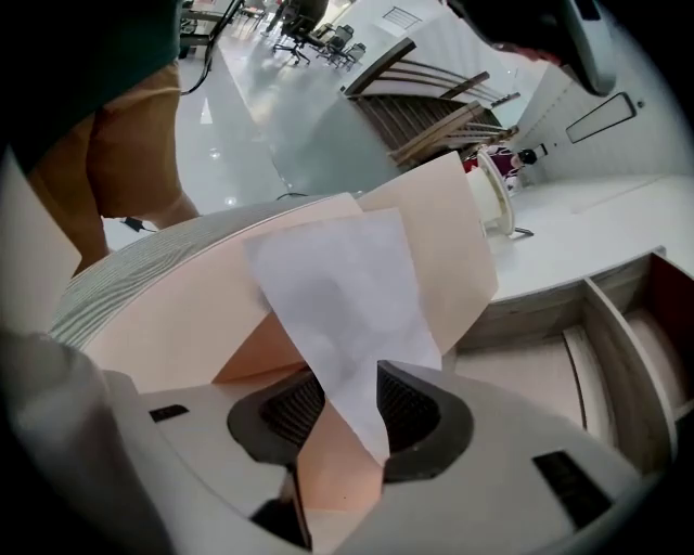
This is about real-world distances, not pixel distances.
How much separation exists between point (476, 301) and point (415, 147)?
7.649 ft

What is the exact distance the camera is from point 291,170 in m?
0.97

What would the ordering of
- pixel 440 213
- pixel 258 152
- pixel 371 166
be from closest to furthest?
pixel 440 213, pixel 258 152, pixel 371 166

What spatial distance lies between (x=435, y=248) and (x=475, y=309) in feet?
0.57

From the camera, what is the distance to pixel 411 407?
0.06m

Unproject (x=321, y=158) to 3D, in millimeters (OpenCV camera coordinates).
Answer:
(-227, -974, 1118)

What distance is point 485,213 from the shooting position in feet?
2.28

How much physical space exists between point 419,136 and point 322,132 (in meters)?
1.31

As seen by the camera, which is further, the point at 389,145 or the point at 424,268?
the point at 389,145

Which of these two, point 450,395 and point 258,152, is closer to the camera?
point 450,395

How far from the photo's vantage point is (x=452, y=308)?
0.888 feet

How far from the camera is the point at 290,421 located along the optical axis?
0.06 m

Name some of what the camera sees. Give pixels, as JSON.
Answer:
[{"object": "peach folder", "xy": [183, 321]}, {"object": "table", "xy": [115, 284]}]

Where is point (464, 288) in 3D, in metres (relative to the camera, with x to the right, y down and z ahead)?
(0.218, 0.015, 0.274)

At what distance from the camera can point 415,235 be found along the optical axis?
0.757 feet

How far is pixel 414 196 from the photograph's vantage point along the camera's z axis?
0.22m

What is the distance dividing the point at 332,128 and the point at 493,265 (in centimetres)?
182.1

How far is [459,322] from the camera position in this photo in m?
0.28
